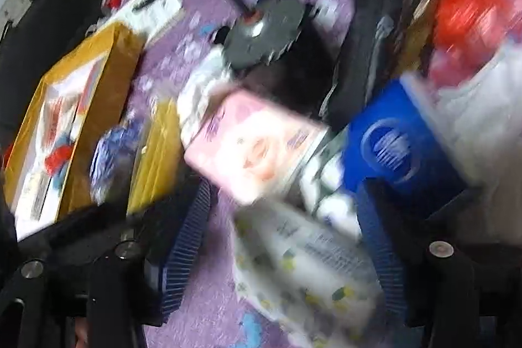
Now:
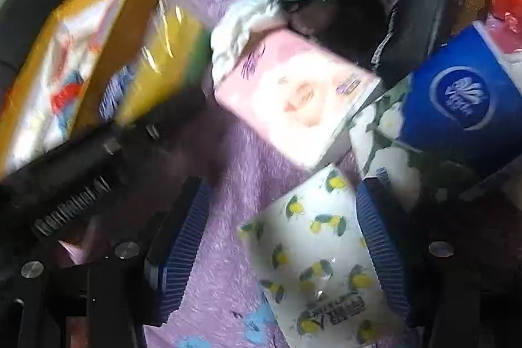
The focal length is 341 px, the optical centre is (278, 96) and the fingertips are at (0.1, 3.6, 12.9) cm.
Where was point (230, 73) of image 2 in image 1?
[196, 136]
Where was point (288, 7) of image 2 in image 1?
[238, 73]
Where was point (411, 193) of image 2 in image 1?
[353, 238]
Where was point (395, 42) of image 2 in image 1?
[337, 93]
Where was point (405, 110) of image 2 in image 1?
[343, 164]
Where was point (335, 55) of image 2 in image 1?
[287, 110]
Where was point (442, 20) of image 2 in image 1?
[378, 69]
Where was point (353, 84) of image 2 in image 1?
[301, 139]
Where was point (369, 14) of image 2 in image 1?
[309, 72]
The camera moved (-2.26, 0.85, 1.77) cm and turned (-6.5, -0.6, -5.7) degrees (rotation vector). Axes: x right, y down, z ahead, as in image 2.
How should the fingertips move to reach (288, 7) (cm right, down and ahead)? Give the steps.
Match in image 1: (238, 73)
Lens distortion: small
Without the rotation = (238, 73) rotated by (6.5, 0.6, 5.7) degrees = (246, 30)
Disparity in x = 246 - 288 = -42 px
Pixels from centre = 246 - 278 = -32 px
Depth = (focal length * move right - pixels from centre * move ahead) / disparity = (341 * (-2.26) - (-32) * 1.77) / (-42) = (-770.66 - (-56.64)) / (-42) = -714.02 / (-42) = 17.0 cm
Right of the camera = (x - centre x) * depth / focal length = (288 - 278) * 17.0 / 341 = 0.5 cm
Down from the camera = (y - centre y) * depth / focal length = (7 - 96) * 17.0 / 341 = -4.4 cm
Offset = (right, down, depth) - fingertips = (0.5, -4.4, 17.0) - (0.1, 3.6, 12.9) = (0.4, -8.0, 4.1) cm
Would closing now pinch that exact spot? no
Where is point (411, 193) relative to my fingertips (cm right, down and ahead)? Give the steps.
Match in image 1: (353, 238)
Lens distortion: too large to triangulate
Depth ~ 11.4 cm
Right of the camera ~ 4.8 cm
Down from the camera ~ 3.5 cm
Offset = (right, down, depth) - fingertips = (4.8, 3.5, 11.4) - (0.1, 3.6, 12.9) = (4.7, -0.1, -1.5) cm
Would closing now pinch that exact spot? maybe
